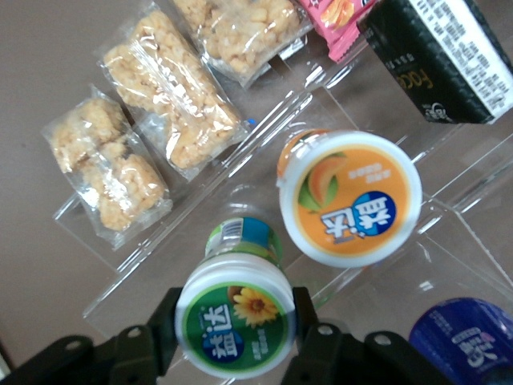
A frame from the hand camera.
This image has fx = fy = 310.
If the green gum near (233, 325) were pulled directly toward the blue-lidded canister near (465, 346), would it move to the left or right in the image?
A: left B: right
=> B
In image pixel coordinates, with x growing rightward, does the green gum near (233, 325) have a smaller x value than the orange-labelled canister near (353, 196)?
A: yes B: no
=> A
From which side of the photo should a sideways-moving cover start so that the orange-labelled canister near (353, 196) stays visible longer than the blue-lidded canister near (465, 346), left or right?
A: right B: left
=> A
